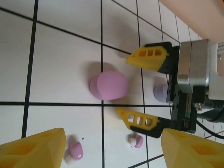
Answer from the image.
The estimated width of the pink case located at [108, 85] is 4.0 cm.
